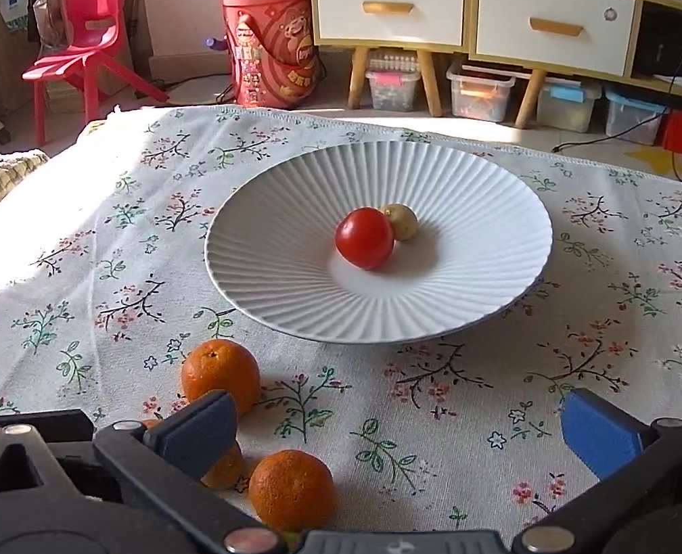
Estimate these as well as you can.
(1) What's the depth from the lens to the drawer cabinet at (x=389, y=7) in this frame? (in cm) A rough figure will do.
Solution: approximately 107 centimetres
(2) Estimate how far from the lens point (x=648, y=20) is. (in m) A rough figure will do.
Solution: approximately 0.90 metres
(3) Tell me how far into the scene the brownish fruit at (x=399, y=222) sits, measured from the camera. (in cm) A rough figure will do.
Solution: approximately 33 centimetres
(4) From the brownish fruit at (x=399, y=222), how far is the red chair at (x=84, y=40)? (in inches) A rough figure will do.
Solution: approximately 60 inches
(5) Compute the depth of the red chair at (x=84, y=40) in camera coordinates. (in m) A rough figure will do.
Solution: approximately 1.35 metres
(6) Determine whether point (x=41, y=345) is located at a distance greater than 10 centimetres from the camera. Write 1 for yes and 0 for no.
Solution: 1
